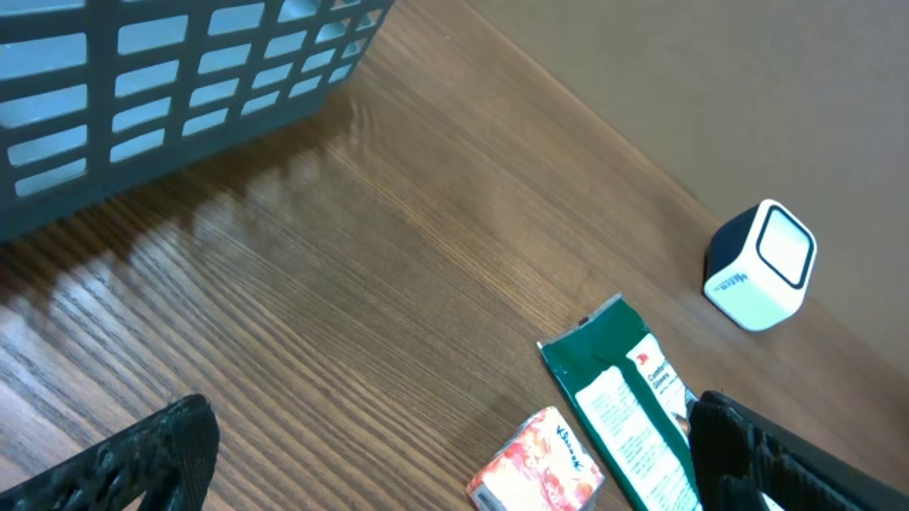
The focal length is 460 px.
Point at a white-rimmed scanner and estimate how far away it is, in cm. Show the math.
Position in the image: (761, 250)
Opposite edges: (722, 227), (800, 306)
Span in pixels = √((800 − 722)² + (306 − 227)²) = 111 px
Real span ≈ 11.8 cm
Depth = focal length × real span ÷ span in pixels = 460 × 11.8 ÷ 111 = 48.9 cm
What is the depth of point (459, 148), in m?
0.43
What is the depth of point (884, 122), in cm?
50.1
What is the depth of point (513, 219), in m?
0.41
